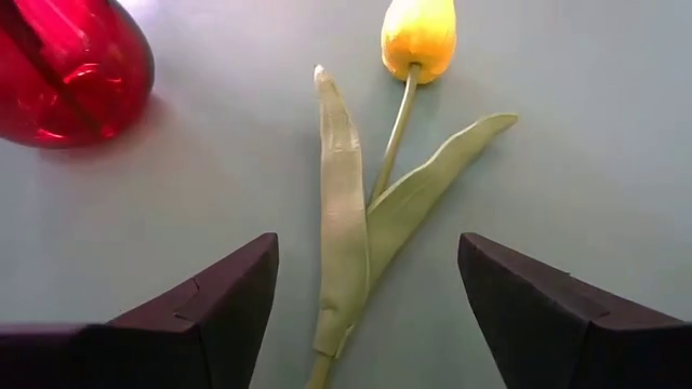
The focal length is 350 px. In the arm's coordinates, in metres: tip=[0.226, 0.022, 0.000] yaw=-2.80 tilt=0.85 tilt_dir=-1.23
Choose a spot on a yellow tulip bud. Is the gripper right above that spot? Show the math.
Yellow tulip bud: at (418, 27)
Going straight down, the gripper lands at: (374, 266)
Gap right in the picture ≈ 0.021 m
Gap up in the picture ≈ 0.097 m
Picture right, in the arm's axes = (cos(yaw), sin(yaw)) = (cos(-2.80), sin(-2.80)) = (-0.942, -0.335)
Picture up, in the arm's axes = (-sin(yaw), cos(yaw)) = (0.335, -0.942)
Move = gap right × picture right + gap up × picture up = 0.021 × (-0.942, -0.335) + 0.097 × (0.335, -0.942) = (0.013, -0.098) m
Target = tip + move = (0.226, 0.022) + (0.013, -0.098) = (0.239, -0.076) m
Length of the move = √(0.013² + (-0.098)²) = 0.099 m
Lined up (within 0.02 m)? 0.099 ≥ 0.02, so no
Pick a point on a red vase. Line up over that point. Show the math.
Red vase: at (76, 52)
Going straight down, the gripper lands at: (374, 266)
Gap right in the picture ≈ -0.107 m
Gap up in the picture ≈ 0.068 m
Picture right, in the arm's axes = (cos(yaw), sin(yaw)) = (cos(-2.80), sin(-2.80)) = (-0.942, -0.335)
Picture up, in the arm's axes = (-sin(yaw), cos(yaw)) = (0.335, -0.942)
Move = gap right × picture right + gap up × picture up = -0.107 × (-0.942, -0.335) + 0.068 × (0.335, -0.942) = (0.124, -0.028) m
Target = tip + move = (0.226, 0.022) + (0.124, -0.028) = (0.350, -0.006) m
Length of the move = √(0.124² + (-0.028)²) = 0.127 m
Lined up already (within 0.02 m)? 0.127 ≥ 0.02, so no
